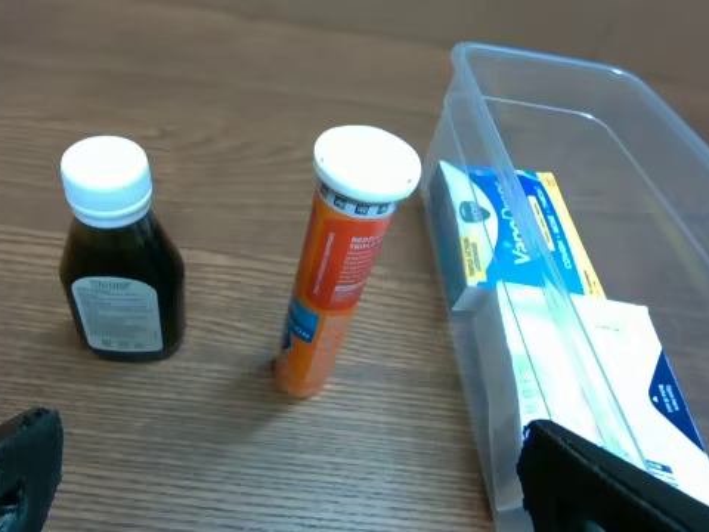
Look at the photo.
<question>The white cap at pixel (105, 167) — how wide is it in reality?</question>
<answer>1.1 inches</answer>
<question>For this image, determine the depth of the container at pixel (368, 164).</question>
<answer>5.7 inches</answer>
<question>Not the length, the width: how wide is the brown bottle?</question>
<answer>1.7 inches</answer>
